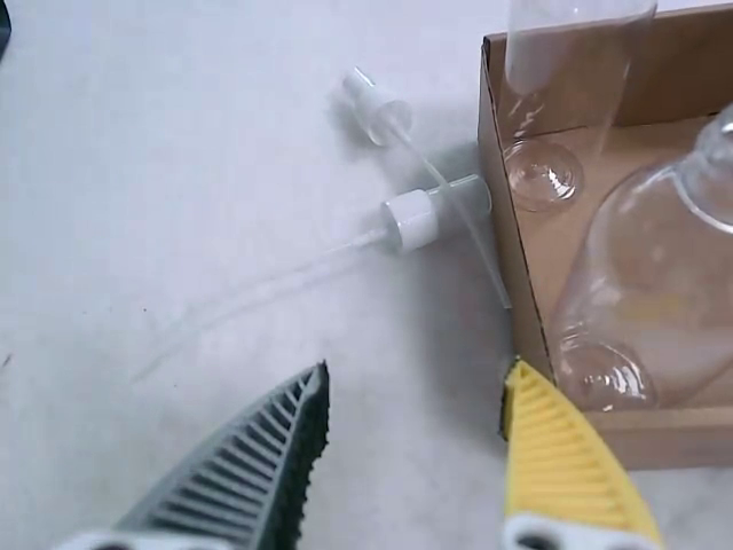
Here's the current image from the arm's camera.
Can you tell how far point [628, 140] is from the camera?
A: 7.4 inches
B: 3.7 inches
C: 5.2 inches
A: 7.4 inches

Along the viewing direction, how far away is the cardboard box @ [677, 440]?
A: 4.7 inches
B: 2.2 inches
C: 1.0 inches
A: 4.7 inches

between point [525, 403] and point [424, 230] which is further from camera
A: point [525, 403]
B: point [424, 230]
B: point [424, 230]

